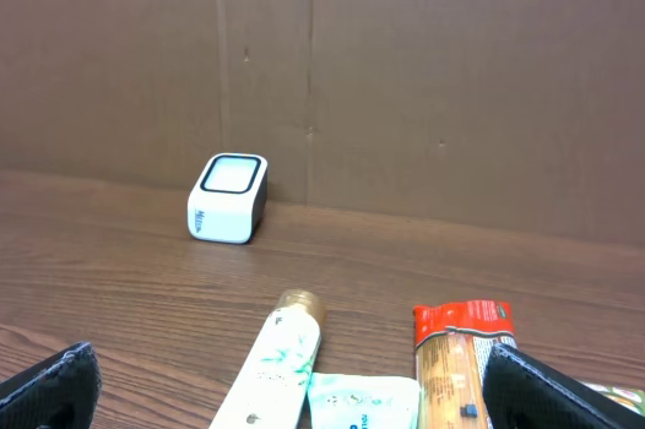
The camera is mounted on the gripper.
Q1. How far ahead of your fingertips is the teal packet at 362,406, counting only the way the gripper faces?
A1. 12.1 cm.

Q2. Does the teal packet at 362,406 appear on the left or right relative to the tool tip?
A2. Right.

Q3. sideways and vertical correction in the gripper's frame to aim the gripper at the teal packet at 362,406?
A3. Right: 4.9 cm and down: 15.7 cm.

